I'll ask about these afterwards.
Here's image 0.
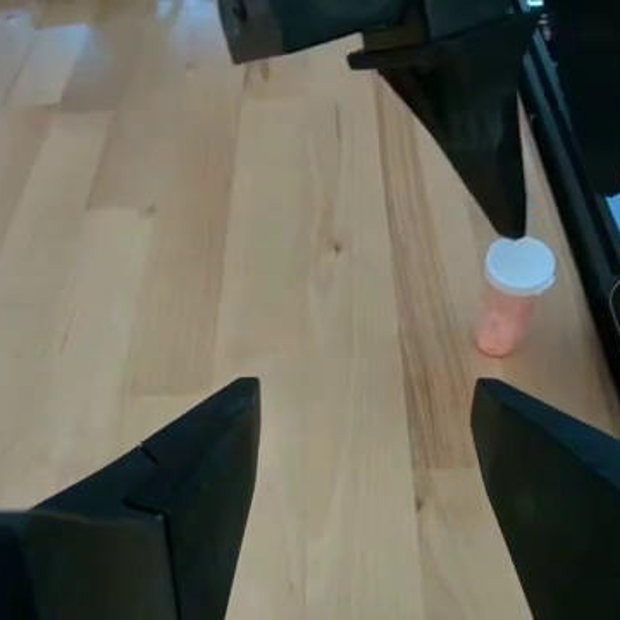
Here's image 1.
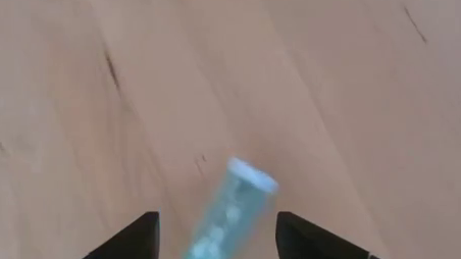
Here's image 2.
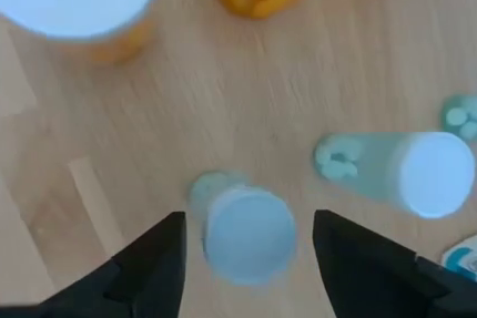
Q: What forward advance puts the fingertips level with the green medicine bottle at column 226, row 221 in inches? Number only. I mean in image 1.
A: 2.8
